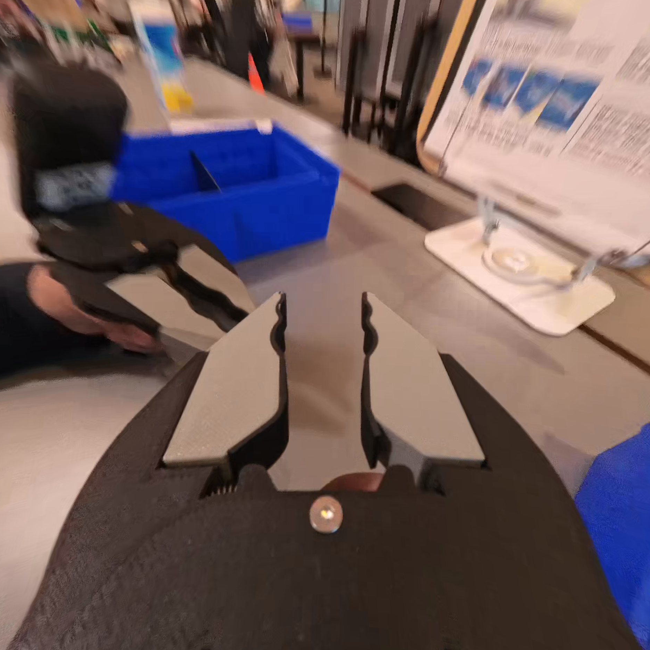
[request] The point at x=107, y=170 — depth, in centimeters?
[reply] 17.2 cm
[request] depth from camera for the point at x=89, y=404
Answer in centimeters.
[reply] 24.4 cm
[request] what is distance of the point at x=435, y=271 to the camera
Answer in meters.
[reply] 0.392 m
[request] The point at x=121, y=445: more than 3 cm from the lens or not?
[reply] yes
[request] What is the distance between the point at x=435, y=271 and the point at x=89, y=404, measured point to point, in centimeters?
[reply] 41.4 cm
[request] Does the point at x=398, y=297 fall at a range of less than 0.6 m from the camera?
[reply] yes
